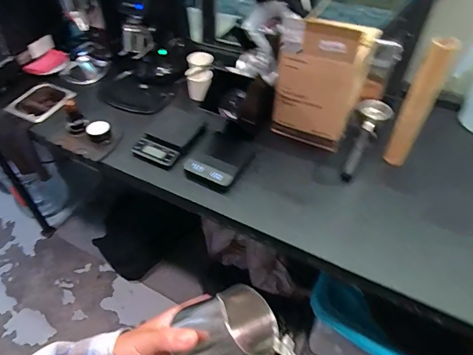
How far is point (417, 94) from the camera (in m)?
0.79
